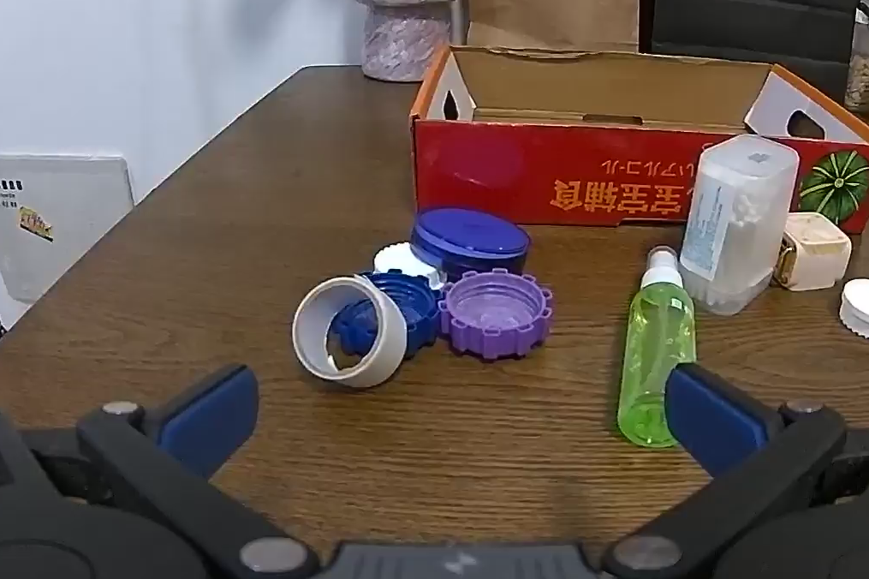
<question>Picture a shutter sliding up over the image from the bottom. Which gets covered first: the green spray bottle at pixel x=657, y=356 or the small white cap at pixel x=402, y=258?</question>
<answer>The green spray bottle</answer>
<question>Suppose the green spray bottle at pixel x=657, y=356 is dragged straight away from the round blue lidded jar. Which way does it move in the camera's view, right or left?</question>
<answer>Right</answer>
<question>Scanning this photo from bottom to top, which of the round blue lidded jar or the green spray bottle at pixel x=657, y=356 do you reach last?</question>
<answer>The round blue lidded jar</answer>
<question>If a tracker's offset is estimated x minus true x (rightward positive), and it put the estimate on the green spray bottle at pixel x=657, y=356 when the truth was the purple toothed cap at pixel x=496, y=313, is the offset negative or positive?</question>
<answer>Positive</answer>
